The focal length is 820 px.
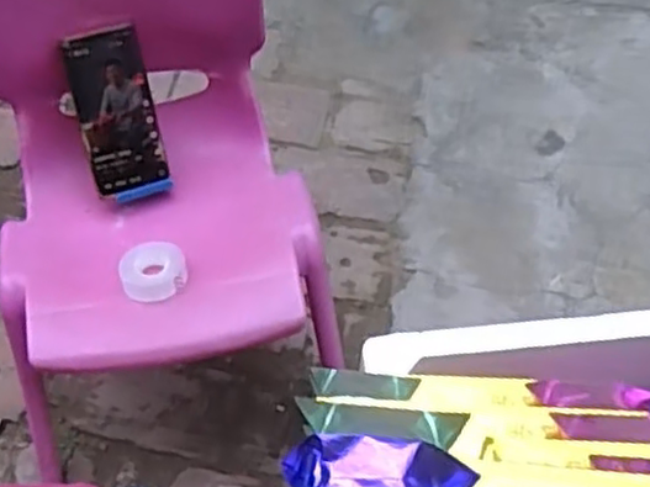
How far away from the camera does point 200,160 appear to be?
0.813 m

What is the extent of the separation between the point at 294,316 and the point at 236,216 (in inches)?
4.69

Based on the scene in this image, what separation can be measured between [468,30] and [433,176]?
0.275 meters

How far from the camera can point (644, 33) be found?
1.189 meters

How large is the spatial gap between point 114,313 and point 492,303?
1.448 ft

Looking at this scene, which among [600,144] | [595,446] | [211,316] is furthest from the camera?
[600,144]

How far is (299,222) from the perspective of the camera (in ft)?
2.520

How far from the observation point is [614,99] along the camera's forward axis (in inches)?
43.88

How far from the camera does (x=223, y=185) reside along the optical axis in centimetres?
80.6

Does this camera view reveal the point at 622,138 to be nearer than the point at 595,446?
No

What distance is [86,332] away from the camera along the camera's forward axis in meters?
0.708

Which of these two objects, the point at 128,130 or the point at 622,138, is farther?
the point at 622,138

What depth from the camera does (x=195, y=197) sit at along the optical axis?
2.626 feet

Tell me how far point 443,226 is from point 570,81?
28.1 centimetres

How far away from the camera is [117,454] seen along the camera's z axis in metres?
0.890

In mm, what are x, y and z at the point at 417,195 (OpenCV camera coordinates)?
(109, -59, 1046)

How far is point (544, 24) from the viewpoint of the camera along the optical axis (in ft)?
3.954

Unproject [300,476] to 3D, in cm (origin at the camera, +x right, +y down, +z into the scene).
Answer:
(-1.3, 11.0, 39.2)

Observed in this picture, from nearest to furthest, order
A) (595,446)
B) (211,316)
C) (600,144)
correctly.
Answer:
(595,446)
(211,316)
(600,144)

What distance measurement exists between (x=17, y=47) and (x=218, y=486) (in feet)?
1.636

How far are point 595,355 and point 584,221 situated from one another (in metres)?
0.299

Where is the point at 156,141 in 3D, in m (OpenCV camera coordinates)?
(-0.164, -0.099, 0.781)
